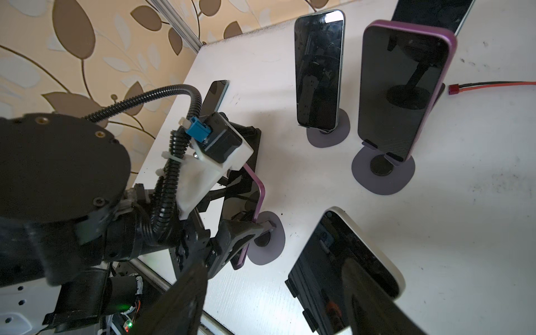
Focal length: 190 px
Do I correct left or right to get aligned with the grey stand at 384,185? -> right
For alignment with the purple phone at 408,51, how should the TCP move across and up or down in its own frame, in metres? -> 0.106 right, 0.095 up
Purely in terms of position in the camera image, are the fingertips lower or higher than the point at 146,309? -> higher
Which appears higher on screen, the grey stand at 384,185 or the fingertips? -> the grey stand at 384,185
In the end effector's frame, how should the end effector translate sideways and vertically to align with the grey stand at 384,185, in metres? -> 0.168 right, 0.068 down
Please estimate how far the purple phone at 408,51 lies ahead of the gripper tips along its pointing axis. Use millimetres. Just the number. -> 108
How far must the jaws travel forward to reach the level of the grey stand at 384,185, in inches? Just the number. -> 7.1
